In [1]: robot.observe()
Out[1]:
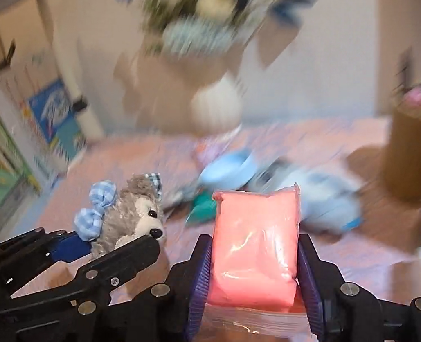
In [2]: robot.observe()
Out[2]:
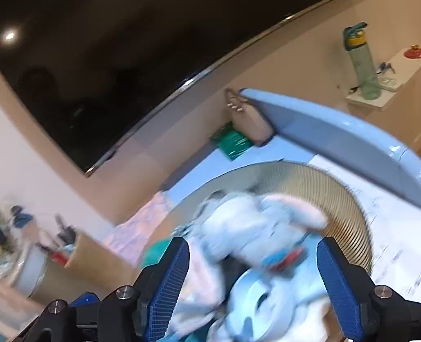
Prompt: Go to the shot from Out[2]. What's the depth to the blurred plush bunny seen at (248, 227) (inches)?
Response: 8.2 inches, roughly.

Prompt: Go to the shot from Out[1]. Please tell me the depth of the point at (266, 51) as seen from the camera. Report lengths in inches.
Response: It's 15.5 inches away.

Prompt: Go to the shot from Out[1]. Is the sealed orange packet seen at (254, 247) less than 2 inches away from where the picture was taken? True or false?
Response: false

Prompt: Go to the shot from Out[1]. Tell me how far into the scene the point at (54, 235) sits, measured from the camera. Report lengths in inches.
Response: Roughly 5.7 inches from the viewpoint.

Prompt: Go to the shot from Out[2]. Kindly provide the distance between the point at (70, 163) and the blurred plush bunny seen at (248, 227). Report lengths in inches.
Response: It's about 17.9 inches.

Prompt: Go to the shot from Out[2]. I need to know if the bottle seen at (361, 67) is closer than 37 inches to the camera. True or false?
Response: true

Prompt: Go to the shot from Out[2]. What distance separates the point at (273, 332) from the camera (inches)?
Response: Somewhere near 7.0 inches.

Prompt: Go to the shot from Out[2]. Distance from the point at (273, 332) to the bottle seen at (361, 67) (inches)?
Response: The distance is about 27.4 inches.

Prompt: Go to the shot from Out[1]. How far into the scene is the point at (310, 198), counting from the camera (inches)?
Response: It's roughly 8.7 inches from the lens.

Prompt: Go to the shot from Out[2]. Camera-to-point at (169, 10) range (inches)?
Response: Roughly 14.2 inches.

